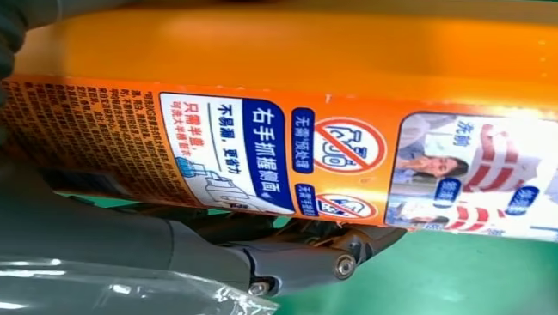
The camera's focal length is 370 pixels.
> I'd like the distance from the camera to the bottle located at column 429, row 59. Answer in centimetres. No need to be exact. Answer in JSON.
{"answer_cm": 7}
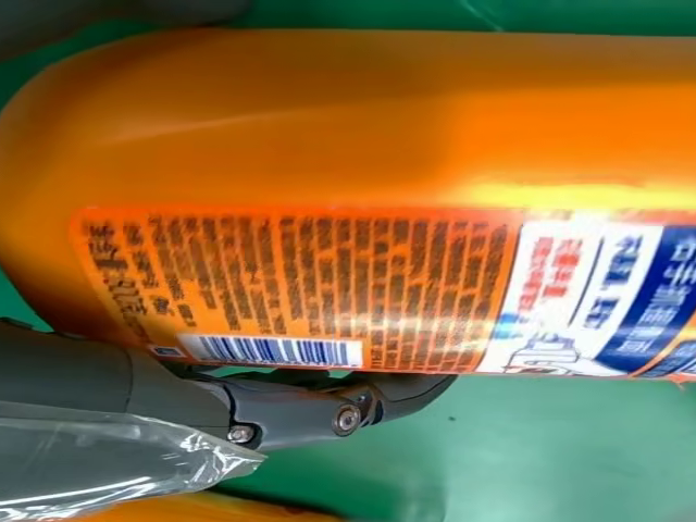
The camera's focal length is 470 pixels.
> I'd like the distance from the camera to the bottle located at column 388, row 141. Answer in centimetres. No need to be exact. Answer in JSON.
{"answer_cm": 7}
